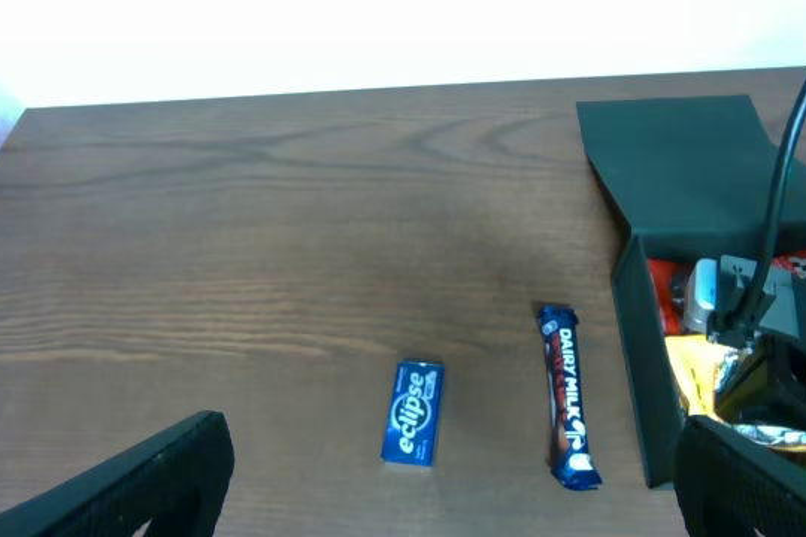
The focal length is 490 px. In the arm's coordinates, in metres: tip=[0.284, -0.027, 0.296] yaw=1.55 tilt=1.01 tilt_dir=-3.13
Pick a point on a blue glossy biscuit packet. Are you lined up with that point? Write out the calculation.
Blue glossy biscuit packet: pixel (572, 467)
Going straight down, the gripper lands at: (466, 530)
Error right in the picture ≈ 0.078 m
Error up in the picture ≈ 0.040 m
Picture right, in the arm's axes = (cos(yaw), sin(yaw)) = (cos(1.55), sin(1.55)) = (0.021, 1.000)
Picture up, in the arm's axes = (-sin(yaw), cos(yaw)) = (-1.000, 0.021)
Move = error right × picture right + error up × picture up = 0.078 × (0.021, 1.000) + 0.040 × (-1.000, 0.021) = (-0.038, 0.079) m
Goal = tip + move = (0.284, -0.027) + (-0.038, 0.079) = (0.246, 0.052) m
Distance to move = √((-0.038)² + 0.079²) = 0.088 m
Lined up (within 0.02 m)? 0.088 ≥ 0.02, so no
